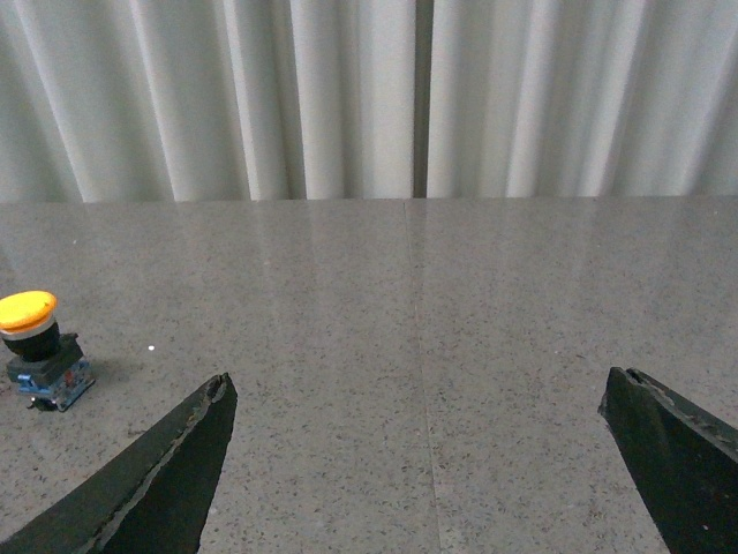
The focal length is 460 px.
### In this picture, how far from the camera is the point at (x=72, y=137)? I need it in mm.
It's about 644 mm away.

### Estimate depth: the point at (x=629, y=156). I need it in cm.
It's 66.8 cm away.

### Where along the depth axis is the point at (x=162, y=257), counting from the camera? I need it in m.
The camera is 0.515 m from the point at (x=162, y=257).

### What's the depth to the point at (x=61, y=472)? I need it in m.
Somewhere near 0.272 m.

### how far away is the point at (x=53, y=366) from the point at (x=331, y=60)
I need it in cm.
Somewhere around 48.8 cm.

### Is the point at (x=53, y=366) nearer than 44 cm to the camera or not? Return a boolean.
True

